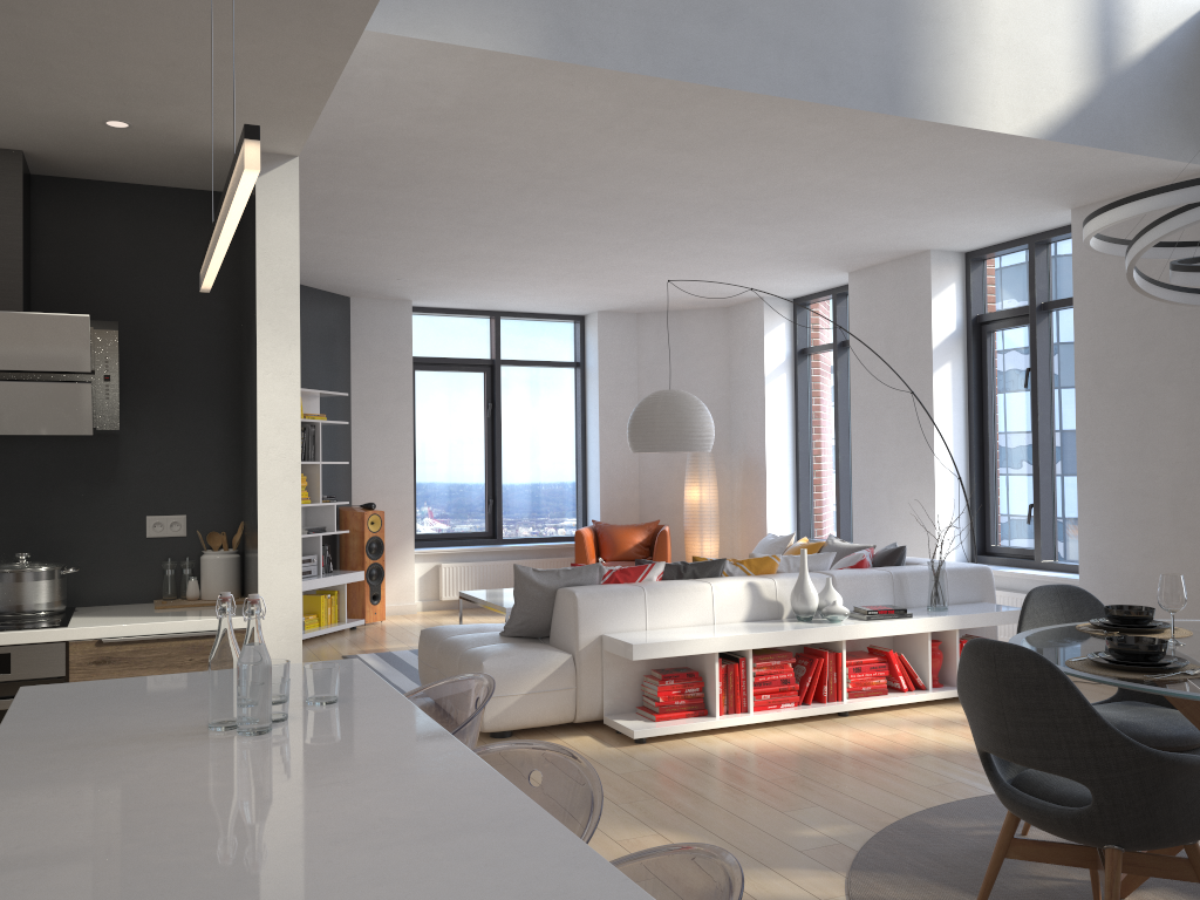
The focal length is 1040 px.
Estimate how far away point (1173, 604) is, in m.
3.26
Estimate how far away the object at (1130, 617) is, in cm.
358.9
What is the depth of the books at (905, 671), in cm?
591.1
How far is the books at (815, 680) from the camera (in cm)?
565.2
